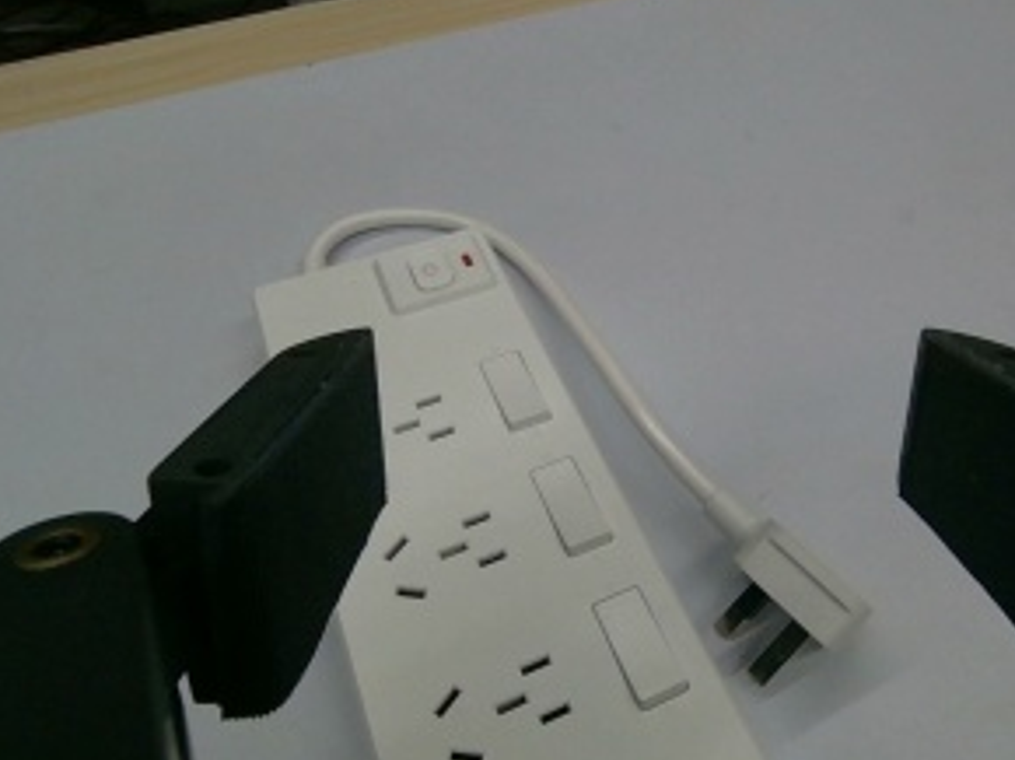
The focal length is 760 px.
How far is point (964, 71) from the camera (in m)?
0.40
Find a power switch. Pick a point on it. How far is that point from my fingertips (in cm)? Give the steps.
Where the fingertips would meet: at (663, 385), depth ≈ 11.2 cm
Power switch: at (628, 625), depth ≈ 19.8 cm
Forward = object depth - fingertip depth = 19.8 - 11.2 = 8.6 cm
Right of the fingertips ≈ -0.1 cm
Down from the fingertips ≈ 6.4 cm
Distance = √(forward² + right² + down²) = √(8.6² + (-0.1)² + 6.4²) = 10.7 cm
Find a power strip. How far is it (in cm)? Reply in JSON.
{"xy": [540, 684], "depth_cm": 19.0}
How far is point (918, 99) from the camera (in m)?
0.38
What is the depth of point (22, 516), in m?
0.24
